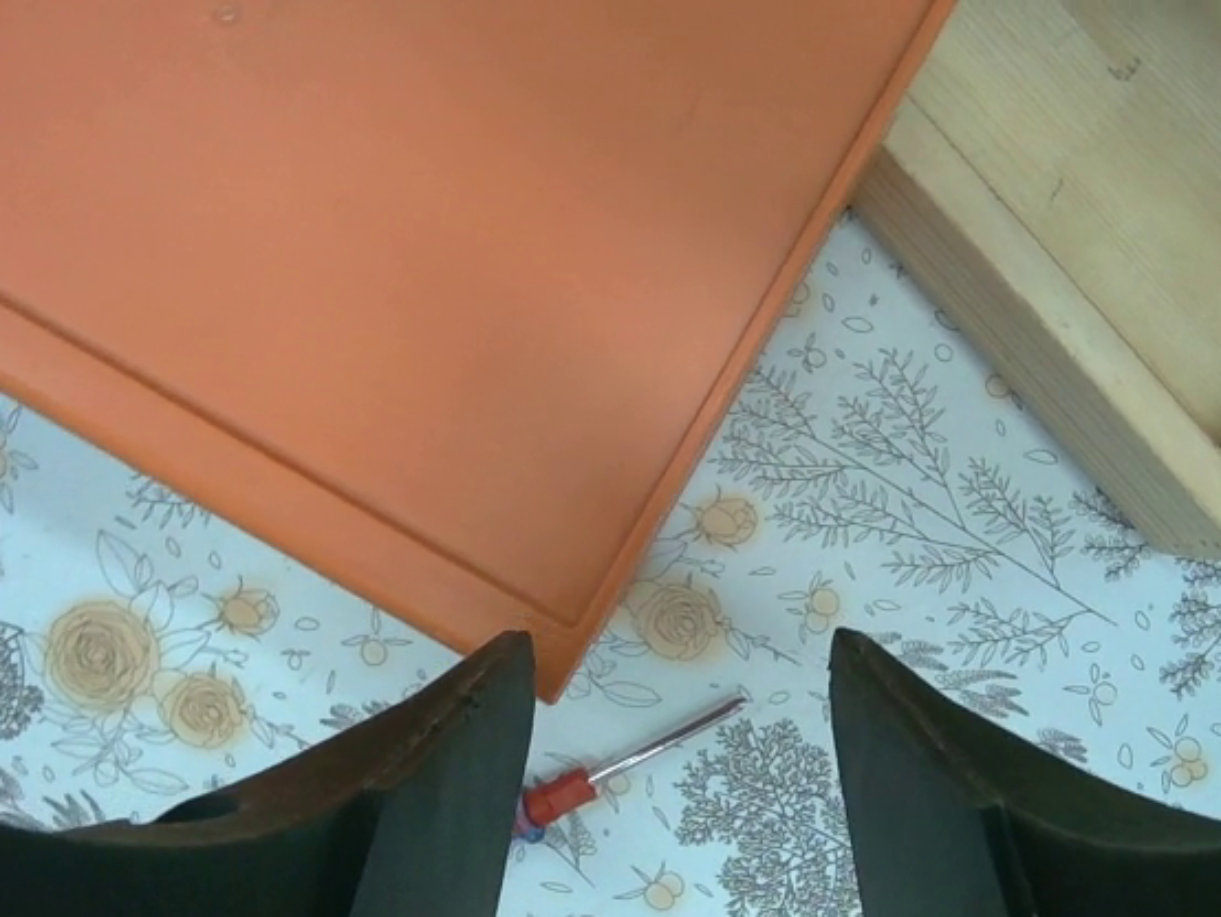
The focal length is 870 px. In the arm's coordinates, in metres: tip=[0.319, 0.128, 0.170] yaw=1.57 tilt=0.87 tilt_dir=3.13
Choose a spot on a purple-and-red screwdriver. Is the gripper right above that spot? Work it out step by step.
Purple-and-red screwdriver: pixel (552, 799)
Spot straight below the gripper: (682, 594)
Error right in the picture: about -0.044 m
Error up in the picture: about -0.069 m
Picture right, in the arm's axes = (cos(yaw), sin(yaw)) = (cos(1.57), sin(1.57)) = (0.001, 1.000)
Picture up, in the arm's axes = (-sin(yaw), cos(yaw)) = (-1.000, 0.001)
Move = error right * picture right + error up * picture up = -0.044 * (0.001, 1.000) + (-0.069) * (-1.000, 0.001) = (0.069, -0.044) m
Target = tip + move = (0.319, 0.128) + (0.069, -0.044) = (0.388, 0.084) m
Length of the move = sqrt(0.069^2 + (-0.044)^2) = 0.082 m
Lined up (within 0.02 m)? 0.082 >= 0.02, so no
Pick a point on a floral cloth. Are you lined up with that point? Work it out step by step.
Floral cloth: pixel (880, 490)
Spot straight below the gripper: (682, 594)
Error right in the picture: about 0.070 m
Error up in the picture: about 0.036 m
Picture right, in the arm's axes = (cos(yaw), sin(yaw)) = (cos(1.57), sin(1.57)) = (0.001, 1.000)
Picture up, in the arm's axes = (-sin(yaw), cos(yaw)) = (-1.000, 0.001)
Move = error right * picture right + error up * picture up = 0.070 * (0.001, 1.000) + 0.036 * (-1.000, 0.001) = (-0.036, 0.070) m
Target = tip + move = (0.319, 0.128) + (-0.036, 0.070) = (0.283, 0.198) m
Length of the move = sqrt((-0.036)^2 + 0.070^2) = 0.079 m
Lined up (within 0.02 m)? 0.079 >= 0.02, so no
